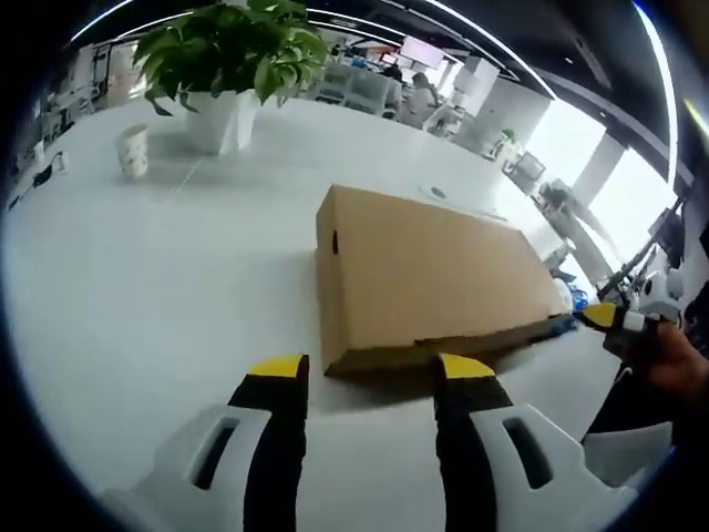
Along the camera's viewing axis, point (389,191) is 17 inches out.
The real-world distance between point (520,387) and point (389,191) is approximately 16 inches.
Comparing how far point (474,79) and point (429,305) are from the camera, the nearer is point (429,305).
